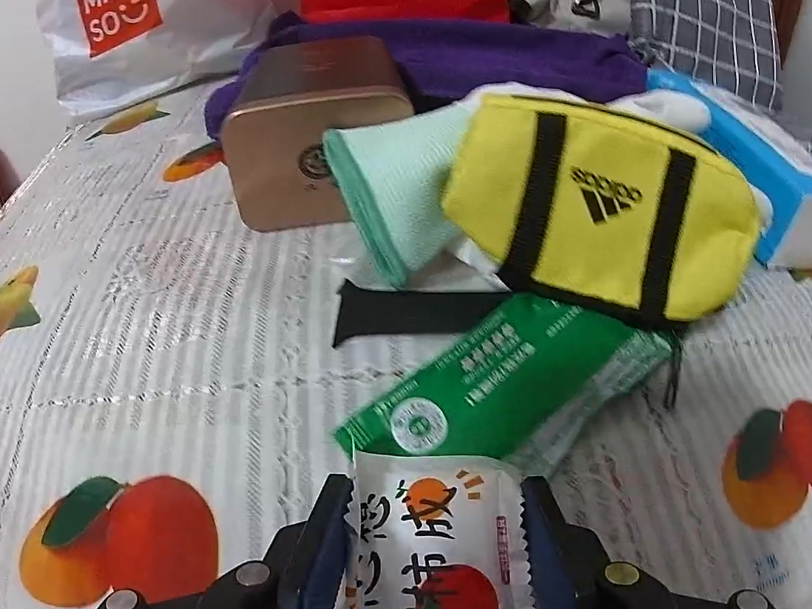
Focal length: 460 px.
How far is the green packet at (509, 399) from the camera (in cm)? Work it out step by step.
Actual size ≈ 4.8 cm
Edge pixels: (463, 337), (557, 463)
Apparent size = √((557 - 463)² + (463 - 337)²) = 157 px
Depth = focal length · actual size / apparent size = 460 · 4.8 / 157 = 14.1 cm
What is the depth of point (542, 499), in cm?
10.0
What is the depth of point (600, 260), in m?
0.136
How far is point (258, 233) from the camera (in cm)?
19.7
